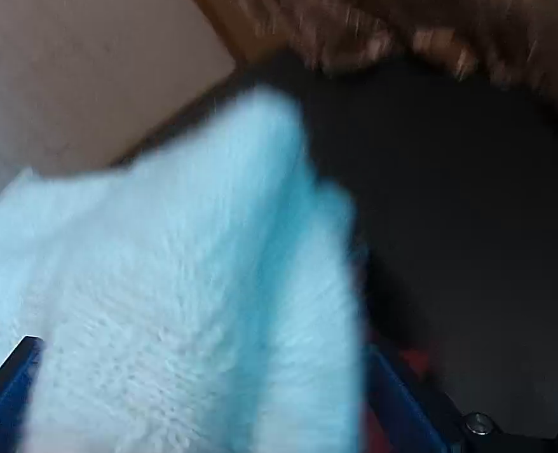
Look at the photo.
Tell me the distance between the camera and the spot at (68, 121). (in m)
1.4 m, roughly.
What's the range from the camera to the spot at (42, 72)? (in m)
Somewhere near 1.2 m.
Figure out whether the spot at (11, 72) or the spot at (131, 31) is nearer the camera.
The spot at (11, 72) is nearer.
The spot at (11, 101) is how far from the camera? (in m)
Roughly 1.2 m from the viewpoint.
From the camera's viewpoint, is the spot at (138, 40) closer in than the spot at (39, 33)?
no
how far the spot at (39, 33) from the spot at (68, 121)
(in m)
The distance is about 0.4 m.
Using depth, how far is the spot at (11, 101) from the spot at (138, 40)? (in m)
About 0.6 m apart.
